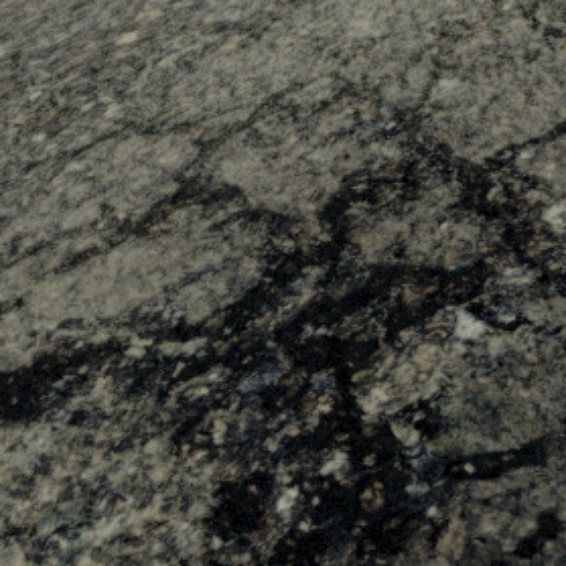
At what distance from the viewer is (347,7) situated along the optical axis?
2023mm

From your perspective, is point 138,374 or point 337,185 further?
point 337,185

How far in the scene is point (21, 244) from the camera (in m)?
1.53

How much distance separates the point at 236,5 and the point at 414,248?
1344 mm

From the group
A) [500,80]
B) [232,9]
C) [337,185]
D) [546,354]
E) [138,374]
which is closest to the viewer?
[546,354]

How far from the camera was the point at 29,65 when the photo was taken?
2.25m

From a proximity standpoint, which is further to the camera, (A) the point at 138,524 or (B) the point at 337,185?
(B) the point at 337,185

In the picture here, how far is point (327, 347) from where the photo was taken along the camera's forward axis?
3.65ft

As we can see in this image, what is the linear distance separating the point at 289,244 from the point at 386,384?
16.0 inches

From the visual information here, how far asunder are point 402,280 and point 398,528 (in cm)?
47

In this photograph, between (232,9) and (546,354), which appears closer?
(546,354)

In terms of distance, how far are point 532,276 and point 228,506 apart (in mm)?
646

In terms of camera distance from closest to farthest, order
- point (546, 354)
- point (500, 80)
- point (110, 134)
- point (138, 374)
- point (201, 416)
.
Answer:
point (546, 354) < point (201, 416) < point (138, 374) < point (500, 80) < point (110, 134)

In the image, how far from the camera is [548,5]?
1.75m

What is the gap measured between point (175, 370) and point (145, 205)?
0.50m

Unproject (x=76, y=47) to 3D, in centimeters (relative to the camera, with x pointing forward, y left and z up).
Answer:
(227, 66, 75)

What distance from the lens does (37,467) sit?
107 centimetres

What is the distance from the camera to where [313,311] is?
1.18 metres

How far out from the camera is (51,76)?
215 cm

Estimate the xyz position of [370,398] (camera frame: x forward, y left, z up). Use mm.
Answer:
(1017, -143, -189)

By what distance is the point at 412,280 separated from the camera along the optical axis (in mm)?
1175

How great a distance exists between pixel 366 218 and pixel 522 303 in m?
0.38

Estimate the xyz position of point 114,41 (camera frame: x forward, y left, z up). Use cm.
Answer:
(224, 53, 76)
